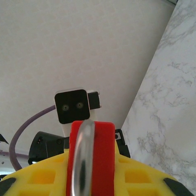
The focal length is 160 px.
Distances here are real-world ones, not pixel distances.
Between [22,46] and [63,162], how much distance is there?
0.70m

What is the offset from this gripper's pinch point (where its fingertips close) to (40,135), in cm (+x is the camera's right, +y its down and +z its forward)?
(-9.6, 2.8, 18.0)

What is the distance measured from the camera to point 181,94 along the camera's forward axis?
0.42 m

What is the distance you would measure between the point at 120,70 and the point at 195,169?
0.51 meters

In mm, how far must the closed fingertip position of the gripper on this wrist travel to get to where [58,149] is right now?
113

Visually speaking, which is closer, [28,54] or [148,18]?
[28,54]

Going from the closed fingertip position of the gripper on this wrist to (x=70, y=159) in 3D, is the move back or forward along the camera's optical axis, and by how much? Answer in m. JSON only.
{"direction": "back", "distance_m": 0.022}

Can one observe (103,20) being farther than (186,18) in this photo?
Yes

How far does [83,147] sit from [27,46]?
0.70m

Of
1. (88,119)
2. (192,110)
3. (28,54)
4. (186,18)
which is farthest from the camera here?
(28,54)

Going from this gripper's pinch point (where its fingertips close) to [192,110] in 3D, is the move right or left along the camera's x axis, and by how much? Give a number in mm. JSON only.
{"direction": "right", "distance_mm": 213}

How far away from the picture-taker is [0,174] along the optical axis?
33.2 cm

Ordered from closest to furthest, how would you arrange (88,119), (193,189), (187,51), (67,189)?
(67,189) → (88,119) → (193,189) → (187,51)

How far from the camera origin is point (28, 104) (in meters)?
0.70

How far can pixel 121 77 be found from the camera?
0.74 meters

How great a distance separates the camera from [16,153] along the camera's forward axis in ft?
1.12

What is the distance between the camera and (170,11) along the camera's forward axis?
2.392ft

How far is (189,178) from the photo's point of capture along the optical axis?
1.009 ft

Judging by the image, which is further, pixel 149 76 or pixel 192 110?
pixel 149 76

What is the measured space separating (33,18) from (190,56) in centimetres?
59.8

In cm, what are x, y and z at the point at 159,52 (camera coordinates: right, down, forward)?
(23.8, -17.6, 64.0)

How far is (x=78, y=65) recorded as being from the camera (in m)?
0.71

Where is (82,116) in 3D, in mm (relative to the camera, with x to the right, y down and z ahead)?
(-20, 24, 206)

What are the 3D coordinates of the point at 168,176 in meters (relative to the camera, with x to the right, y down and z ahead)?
(0.029, 0.032, 0.067)

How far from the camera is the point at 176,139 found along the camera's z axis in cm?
37.7

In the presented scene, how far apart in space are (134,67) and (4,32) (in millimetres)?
580

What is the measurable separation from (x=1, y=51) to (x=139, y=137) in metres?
0.64
